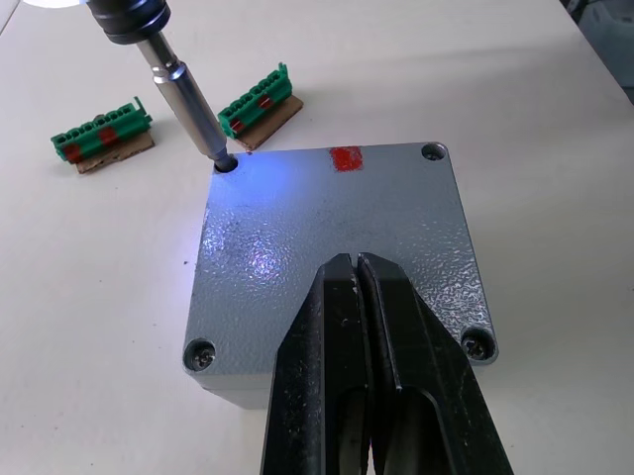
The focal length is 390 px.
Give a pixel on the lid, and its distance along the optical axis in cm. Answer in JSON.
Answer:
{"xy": [337, 238], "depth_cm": 10.7}

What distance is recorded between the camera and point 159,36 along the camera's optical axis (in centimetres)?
8.9

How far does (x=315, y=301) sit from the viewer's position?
8.2cm

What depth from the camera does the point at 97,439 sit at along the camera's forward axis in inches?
5.46

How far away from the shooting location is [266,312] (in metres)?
0.102

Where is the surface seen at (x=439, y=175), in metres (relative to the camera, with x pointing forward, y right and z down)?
(0.121, 0.038, -0.019)

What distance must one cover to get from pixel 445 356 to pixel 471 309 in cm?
3.5

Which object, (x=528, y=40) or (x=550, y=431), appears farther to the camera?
(x=528, y=40)

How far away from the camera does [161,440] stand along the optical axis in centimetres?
13.7

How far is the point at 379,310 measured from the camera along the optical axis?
0.078 metres

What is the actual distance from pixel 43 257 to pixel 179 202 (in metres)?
0.067

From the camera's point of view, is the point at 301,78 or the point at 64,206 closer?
the point at 64,206

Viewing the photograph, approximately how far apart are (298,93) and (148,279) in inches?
5.27

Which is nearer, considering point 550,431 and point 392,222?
point 392,222

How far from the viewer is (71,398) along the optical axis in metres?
0.147

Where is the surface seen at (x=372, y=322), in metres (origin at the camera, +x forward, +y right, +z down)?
(0.079, 0.011, 0.017)

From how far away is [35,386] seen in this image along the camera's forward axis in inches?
5.90

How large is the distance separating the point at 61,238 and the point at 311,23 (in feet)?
0.666
